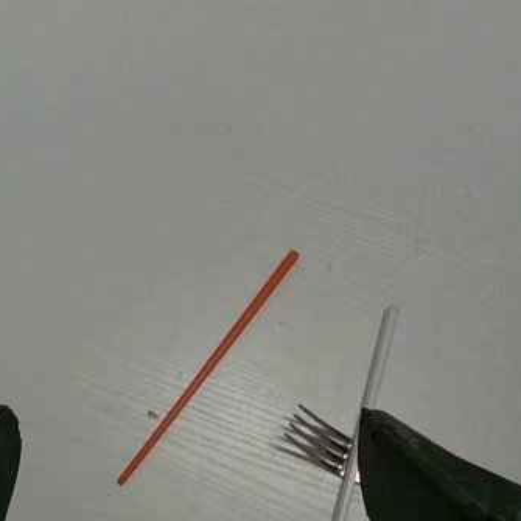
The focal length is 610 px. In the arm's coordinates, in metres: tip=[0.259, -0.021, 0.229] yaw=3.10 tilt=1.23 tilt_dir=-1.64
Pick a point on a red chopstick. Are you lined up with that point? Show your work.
Red chopstick: pixel (290, 260)
Where the gripper would land if lowered straight down: (165, 510)
Offset right in the image ≈ 0.077 m
Offset up in the image ≈ 0.162 m
Image right, in the arm's axes = (cos(yaw), sin(yaw)) = (cos(3.10), sin(3.10)) = (-0.999, 0.042)
Image up, in the arm's axes = (-sin(yaw), cos(yaw)) = (-0.042, -0.999)
Move = offset right * image right + offset up * image up = 0.077 * (-0.999, 0.042) + 0.162 * (-0.042, -0.999) = (-0.084, -0.159) m
New position = tip + move = (0.259, -0.021) + (-0.084, -0.159) = (0.175, -0.180) m
Distance to move = sqrt((-0.084)^2 + (-0.159)^2) = 0.180 m
Lined up (within 0.02 m)? 0.180 >= 0.02, so no
